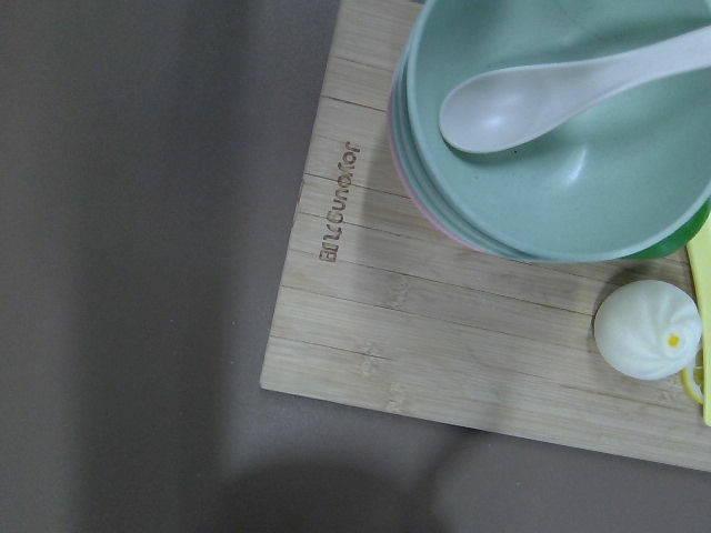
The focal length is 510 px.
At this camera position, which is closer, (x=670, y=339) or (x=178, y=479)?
(x=670, y=339)

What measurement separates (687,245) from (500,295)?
4.75 inches

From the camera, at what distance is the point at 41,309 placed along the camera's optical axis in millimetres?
310

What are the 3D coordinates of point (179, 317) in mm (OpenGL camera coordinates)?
(-109, -32, -316)

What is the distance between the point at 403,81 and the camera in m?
0.200

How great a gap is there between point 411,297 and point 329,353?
0.060m

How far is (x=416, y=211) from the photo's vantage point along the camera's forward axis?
0.996ft

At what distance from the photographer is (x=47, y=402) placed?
12.47 inches

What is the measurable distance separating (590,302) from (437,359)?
0.102 meters

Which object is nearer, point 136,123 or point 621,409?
point 136,123

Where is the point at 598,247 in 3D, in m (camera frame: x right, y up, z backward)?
(0.096, 0.007, -0.204)

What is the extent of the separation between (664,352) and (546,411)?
0.255ft

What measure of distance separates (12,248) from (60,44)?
122mm

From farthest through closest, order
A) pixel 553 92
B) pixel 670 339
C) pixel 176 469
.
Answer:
pixel 176 469 > pixel 670 339 > pixel 553 92

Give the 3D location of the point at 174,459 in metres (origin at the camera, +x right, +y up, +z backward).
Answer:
(-0.115, -0.123, -0.325)

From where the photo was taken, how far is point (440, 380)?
316 millimetres

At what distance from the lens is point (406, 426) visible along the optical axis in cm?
33.2

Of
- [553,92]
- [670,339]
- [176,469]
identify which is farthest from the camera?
[176,469]

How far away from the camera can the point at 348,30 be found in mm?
290

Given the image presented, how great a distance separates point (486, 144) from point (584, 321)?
0.486 feet

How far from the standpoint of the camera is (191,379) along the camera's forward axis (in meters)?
0.320

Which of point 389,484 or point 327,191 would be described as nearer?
point 327,191

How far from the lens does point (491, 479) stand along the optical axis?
339 mm
